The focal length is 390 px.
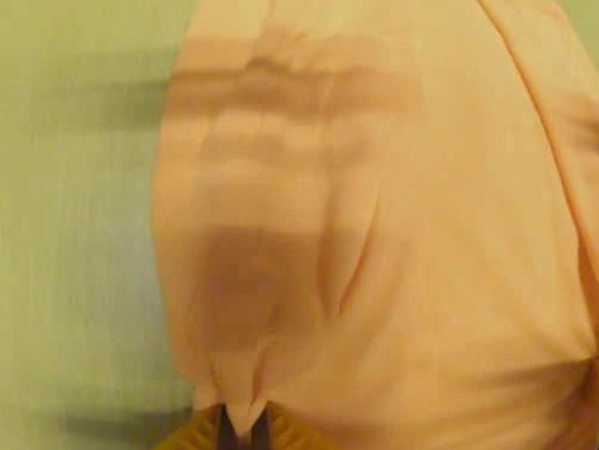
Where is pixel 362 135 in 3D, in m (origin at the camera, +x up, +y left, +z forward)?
(0.040, -0.026, 0.147)

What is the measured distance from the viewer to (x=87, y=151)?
0.13 metres

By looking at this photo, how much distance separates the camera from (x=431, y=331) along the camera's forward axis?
14.3 centimetres

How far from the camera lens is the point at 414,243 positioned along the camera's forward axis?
0.479 feet

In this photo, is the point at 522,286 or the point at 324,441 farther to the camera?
the point at 522,286

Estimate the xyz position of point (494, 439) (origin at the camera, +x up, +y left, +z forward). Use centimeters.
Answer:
(-12.2, -10.8, 14.9)

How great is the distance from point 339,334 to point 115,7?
7.90 inches

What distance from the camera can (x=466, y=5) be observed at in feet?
0.57

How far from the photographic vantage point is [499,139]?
15.9 centimetres

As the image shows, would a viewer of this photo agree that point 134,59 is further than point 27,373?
Yes

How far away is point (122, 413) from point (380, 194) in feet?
0.47

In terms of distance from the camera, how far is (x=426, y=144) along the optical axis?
0.500 feet

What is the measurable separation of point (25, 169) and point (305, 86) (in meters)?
0.12

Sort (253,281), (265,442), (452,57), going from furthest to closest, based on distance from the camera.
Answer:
1. (452,57)
2. (253,281)
3. (265,442)

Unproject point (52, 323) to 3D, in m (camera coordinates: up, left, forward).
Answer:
(-0.044, 0.097, 0.123)

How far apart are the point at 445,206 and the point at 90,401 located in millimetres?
173

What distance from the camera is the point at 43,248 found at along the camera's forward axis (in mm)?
126

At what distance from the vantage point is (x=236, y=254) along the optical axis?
0.13m

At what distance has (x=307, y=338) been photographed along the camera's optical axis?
132 millimetres

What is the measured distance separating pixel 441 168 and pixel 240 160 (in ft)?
0.28

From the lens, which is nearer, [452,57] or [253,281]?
[253,281]

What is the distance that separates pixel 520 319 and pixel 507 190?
0.07 meters

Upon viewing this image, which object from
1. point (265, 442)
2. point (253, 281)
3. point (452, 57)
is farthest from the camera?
point (452, 57)
